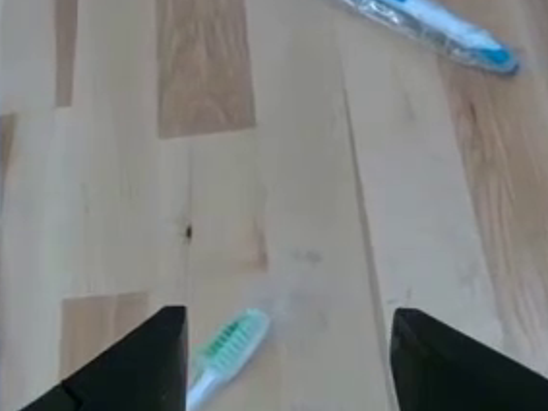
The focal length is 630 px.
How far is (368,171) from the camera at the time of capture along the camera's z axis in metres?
0.279

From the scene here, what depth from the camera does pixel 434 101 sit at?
0.293 meters

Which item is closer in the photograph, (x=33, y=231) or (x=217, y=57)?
(x=33, y=231)

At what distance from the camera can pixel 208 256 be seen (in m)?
0.268

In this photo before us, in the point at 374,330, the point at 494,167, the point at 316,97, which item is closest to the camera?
the point at 374,330

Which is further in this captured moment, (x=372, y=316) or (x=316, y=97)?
(x=316, y=97)

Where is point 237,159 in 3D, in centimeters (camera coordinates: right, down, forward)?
(-1.7, -2.1, 28.7)

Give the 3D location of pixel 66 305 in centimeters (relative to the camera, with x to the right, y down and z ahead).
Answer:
(-8.9, 4.3, 26.3)

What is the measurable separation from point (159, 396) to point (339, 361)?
0.567 ft

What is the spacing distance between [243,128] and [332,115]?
0.042 metres

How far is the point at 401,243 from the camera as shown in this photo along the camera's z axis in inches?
10.40

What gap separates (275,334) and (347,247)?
0.047m

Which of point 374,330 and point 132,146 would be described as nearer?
point 374,330

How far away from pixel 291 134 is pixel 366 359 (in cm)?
10.7

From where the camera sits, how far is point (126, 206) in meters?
0.281

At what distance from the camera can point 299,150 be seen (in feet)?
0.942

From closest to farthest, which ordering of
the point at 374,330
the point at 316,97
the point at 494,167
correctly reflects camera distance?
the point at 374,330 < the point at 494,167 < the point at 316,97

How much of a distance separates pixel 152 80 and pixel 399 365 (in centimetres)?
24.2

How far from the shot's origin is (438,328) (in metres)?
0.095

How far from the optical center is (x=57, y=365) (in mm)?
252

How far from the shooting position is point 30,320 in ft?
0.857

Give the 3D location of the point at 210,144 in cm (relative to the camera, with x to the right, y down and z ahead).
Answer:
(-3.0, -2.8, 29.2)

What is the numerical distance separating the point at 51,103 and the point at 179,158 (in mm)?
76
